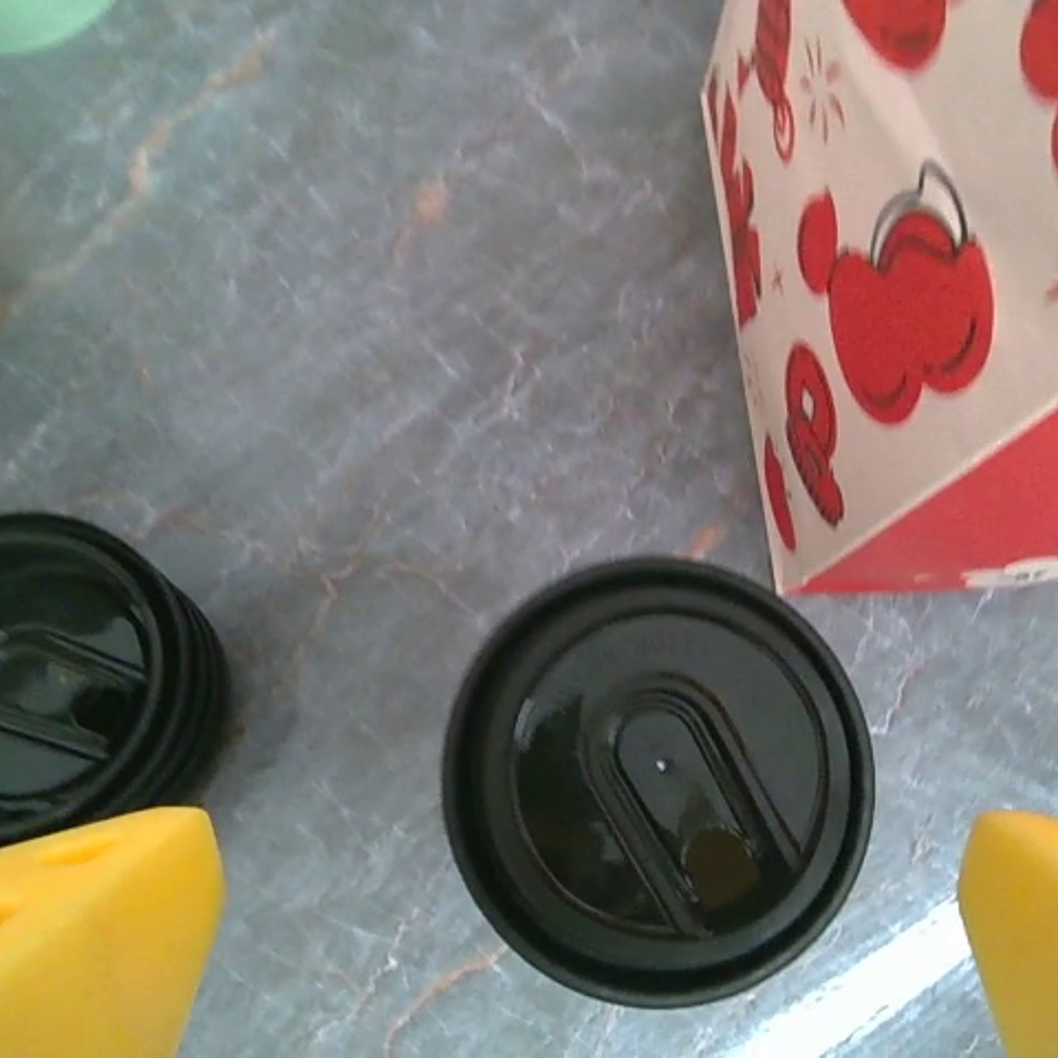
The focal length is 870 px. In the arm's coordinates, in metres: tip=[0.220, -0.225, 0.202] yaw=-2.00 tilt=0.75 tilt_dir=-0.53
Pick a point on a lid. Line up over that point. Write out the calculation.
Lid: pixel (660, 761)
Going straight down, the gripper lands at: (559, 826)
Error right in the image ≈ 0.020 m
Error up in the image ≈ 0.012 m
Image right, in the arm's axes = (cos(yaw), sin(yaw)) = (cos(-2.00), sin(-2.00)) = (-0.416, -0.909)
Image up, in the arm's axes = (-sin(yaw), cos(yaw)) = (0.909, -0.416)
Move = error right * image right + error up * image up = 0.020 * (-0.416, -0.909) + 0.012 * (0.909, -0.416) = (0.003, -0.023) m
Target = tip + move = (0.220, -0.225) + (0.003, -0.023) = (0.223, -0.248) m
Distance to move = sqrt(0.003^2 + (-0.023)^2) = 0.023 m
Lined up already (within 0.02 m)? 0.023 >= 0.02, so no
